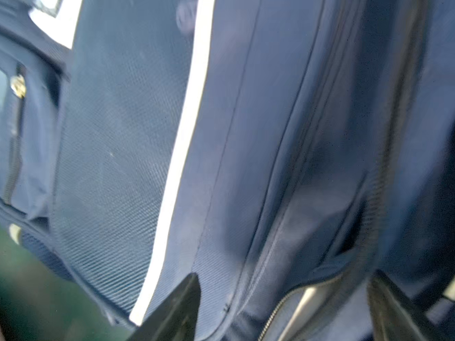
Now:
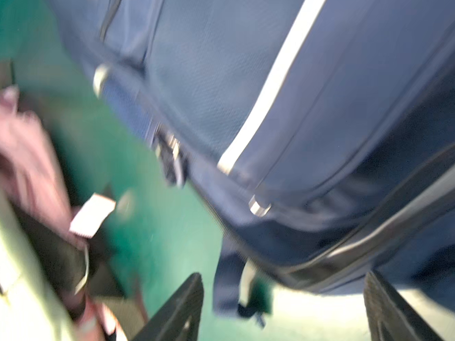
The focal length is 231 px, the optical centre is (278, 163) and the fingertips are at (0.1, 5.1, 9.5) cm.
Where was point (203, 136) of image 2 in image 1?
[112, 294]
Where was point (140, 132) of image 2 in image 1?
[66, 277]
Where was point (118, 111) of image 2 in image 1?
[41, 258]
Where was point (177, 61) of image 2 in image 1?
[78, 224]
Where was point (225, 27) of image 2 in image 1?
[113, 194]
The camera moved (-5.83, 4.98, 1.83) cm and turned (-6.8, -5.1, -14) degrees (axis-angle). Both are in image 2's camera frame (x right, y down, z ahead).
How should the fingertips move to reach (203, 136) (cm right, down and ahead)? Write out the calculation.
In image 1: (112, 294)
Lens distortion: small, but non-square pixels can throw off triangulation
Depth by eye ≈ 14.5 cm
Right of the camera = (x - centre x) × depth / focal length = (203 - 278) × 14.5 / 231 = -4.7 cm
Down from the camera = (y - centre y) × depth / focal length = (136 - 163) × 14.5 / 231 = -1.7 cm
Offset = (right, down, depth) - fingertips = (-4.7, -1.7, 14.5) - (0.1, 5.1, 9.5) = (-4.8, -6.8, 5.0) cm
Between the fingers? no
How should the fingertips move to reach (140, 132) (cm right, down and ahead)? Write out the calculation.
In image 1: (66, 277)
Lens distortion: small, but non-square pixels can throw off triangulation
Depth by eye ≈ 21.1 cm
Right of the camera = (x - centre x) × depth / focal length = (140 - 278) × 21.1 / 231 = -12.6 cm
Down from the camera = (y - centre y) × depth / focal length = (132 - 163) × 21.1 / 231 = -2.8 cm
Offset = (right, down, depth) - fingertips = (-12.6, -2.8, 21.1) - (0.1, 5.1, 9.5) = (-12.7, -7.9, 11.6) cm
Between the fingers? no
